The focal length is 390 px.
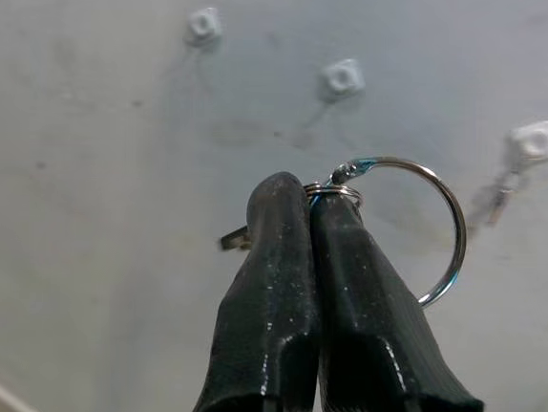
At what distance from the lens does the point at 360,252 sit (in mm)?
68

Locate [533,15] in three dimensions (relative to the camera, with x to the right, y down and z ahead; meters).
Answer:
(0.287, -0.210, 0.419)

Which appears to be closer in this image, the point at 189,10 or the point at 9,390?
the point at 189,10

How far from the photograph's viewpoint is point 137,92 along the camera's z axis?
60.9 centimetres

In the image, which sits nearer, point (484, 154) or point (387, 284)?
point (387, 284)

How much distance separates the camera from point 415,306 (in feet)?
0.21

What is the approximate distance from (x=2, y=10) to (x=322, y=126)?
2.451 ft

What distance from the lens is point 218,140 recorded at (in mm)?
574

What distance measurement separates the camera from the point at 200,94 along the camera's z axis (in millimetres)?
571

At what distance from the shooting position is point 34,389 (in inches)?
32.63

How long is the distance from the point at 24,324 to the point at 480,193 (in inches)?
35.53

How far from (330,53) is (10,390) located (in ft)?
3.16

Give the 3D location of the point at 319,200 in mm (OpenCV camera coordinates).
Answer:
(11, -1, 89)

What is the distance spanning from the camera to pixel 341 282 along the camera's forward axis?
0.207ft

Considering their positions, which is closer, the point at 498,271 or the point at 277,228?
the point at 277,228

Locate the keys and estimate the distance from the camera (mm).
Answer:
(403, 227), 491 mm

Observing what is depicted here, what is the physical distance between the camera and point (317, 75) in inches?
20.05

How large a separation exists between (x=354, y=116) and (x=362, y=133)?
0.081ft
